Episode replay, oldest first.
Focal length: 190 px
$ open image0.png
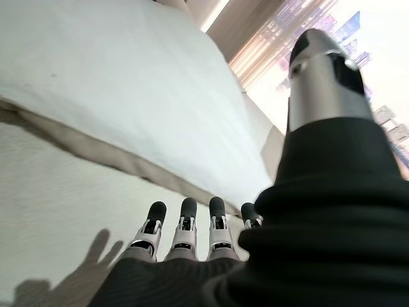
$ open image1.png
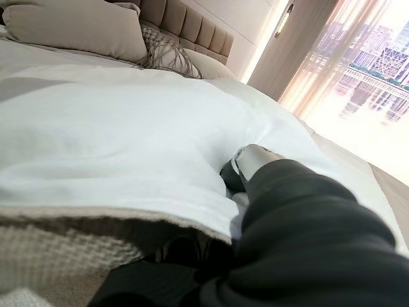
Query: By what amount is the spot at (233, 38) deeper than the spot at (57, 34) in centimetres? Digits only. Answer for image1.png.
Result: 135.5
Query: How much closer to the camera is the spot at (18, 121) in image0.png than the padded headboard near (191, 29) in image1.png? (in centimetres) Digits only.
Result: 120.5
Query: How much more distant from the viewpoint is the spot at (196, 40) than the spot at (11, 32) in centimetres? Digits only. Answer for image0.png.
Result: 52.5
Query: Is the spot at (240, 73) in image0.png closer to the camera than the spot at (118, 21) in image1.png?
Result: no
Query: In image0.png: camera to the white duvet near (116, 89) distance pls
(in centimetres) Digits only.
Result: 37.6
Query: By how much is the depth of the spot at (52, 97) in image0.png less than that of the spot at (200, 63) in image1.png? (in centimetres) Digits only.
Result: 111.7
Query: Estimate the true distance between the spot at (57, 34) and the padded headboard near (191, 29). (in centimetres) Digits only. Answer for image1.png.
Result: 103.2
